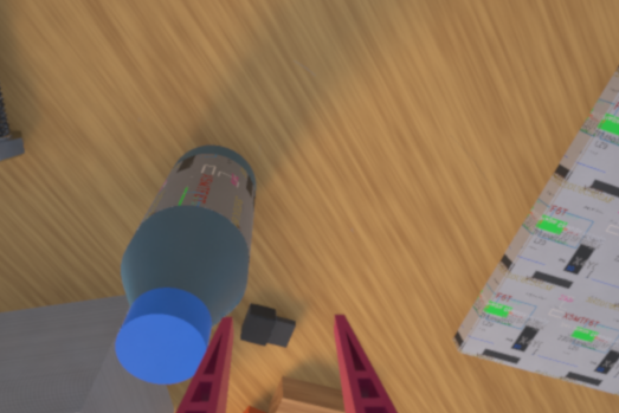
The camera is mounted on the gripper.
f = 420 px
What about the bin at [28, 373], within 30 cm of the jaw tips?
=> yes
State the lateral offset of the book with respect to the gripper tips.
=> Best guess: 19.6 cm to the right.
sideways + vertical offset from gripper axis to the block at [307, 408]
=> Roughly 1.9 cm to the right and 19.5 cm down.
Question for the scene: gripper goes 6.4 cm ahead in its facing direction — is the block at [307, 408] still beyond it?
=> yes
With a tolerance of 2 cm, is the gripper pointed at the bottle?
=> no
